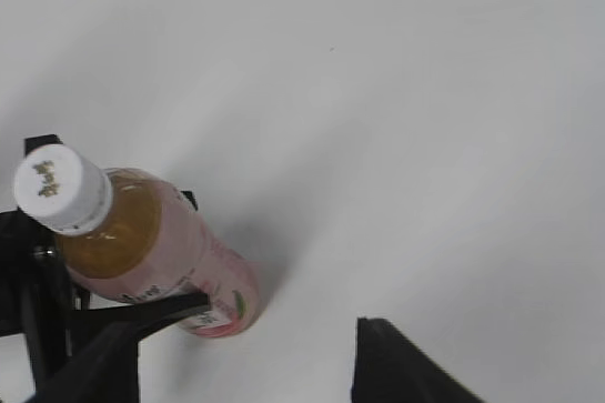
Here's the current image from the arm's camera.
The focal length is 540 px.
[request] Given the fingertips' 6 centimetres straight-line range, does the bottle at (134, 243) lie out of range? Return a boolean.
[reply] true
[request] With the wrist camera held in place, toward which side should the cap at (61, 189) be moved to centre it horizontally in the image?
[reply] right
